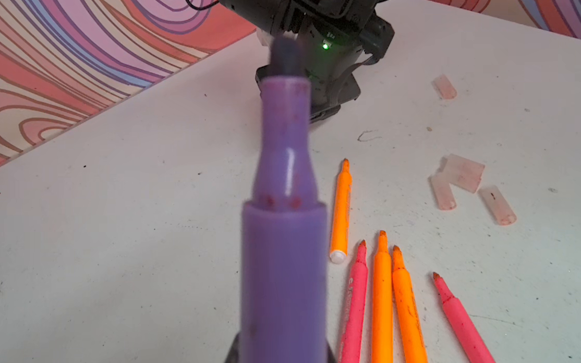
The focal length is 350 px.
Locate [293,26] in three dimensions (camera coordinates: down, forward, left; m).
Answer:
(-0.121, 0.284, -0.003)

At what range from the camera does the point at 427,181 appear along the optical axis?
0.386 m

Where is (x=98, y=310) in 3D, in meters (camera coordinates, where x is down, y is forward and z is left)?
(0.109, 0.321, 0.175)

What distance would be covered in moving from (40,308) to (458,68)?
22.87 inches

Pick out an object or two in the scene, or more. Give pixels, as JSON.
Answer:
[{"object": "purple pen", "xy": [282, 271]}]

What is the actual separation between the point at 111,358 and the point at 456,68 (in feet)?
1.758

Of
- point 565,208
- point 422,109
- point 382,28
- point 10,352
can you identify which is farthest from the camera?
point 422,109

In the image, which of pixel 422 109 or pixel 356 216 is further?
pixel 422 109

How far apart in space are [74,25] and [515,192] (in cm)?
59.4

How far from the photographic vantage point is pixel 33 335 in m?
0.311

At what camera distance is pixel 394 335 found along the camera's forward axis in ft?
0.952

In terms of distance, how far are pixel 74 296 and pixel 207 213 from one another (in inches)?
5.61

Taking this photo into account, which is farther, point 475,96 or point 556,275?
point 475,96

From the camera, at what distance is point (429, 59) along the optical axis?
538mm

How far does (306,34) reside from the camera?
282 millimetres

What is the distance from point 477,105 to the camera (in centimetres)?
46.0

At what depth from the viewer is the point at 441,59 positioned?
535 mm

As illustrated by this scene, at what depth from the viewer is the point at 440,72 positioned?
0.514m
